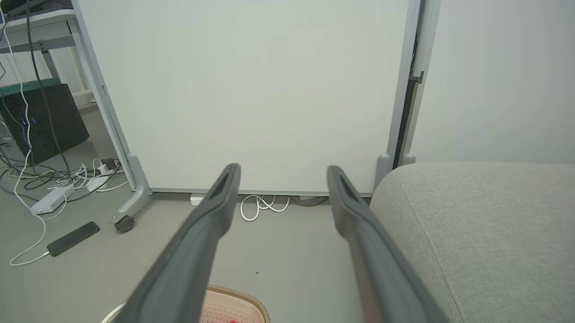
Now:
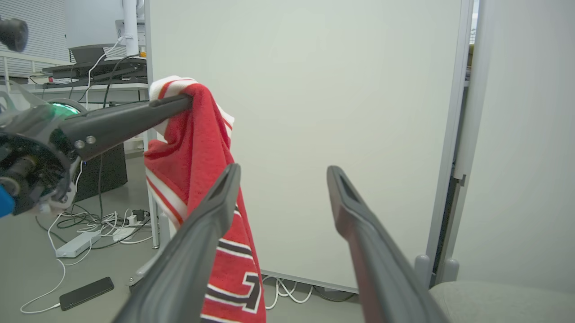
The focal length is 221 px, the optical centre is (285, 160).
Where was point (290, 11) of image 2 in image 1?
out of view
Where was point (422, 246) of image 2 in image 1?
[383, 146]
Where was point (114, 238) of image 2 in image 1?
[88, 189]
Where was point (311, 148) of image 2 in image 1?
[270, 60]
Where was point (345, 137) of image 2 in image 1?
[305, 43]
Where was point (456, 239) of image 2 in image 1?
[413, 137]
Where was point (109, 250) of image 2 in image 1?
[87, 200]
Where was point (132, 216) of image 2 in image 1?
[102, 165]
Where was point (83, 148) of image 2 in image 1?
moved
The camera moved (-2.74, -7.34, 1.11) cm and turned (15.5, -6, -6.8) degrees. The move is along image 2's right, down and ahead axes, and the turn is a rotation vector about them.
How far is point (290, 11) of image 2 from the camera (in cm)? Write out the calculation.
Same point in image 1: out of view, so can't triangulate
Estimated depth ≈ 63.4 cm
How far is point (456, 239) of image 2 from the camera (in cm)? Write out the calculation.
Same point in image 1: (413, 137)
Lens distortion: too large to triangulate
Estimated depth ≈ 63.3 cm
